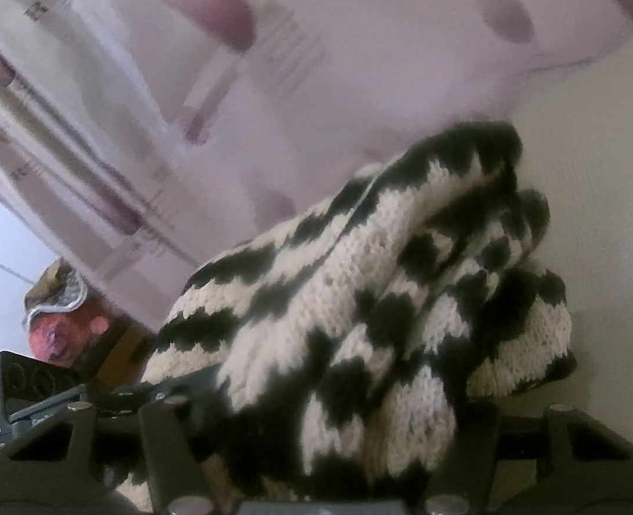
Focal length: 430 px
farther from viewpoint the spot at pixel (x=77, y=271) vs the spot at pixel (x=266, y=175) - the spot at pixel (x=77, y=271)
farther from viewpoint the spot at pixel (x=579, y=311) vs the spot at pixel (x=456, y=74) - the spot at pixel (x=456, y=74)
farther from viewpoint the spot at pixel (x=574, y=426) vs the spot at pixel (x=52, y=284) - the spot at pixel (x=52, y=284)
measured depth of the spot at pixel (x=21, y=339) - 135.9cm
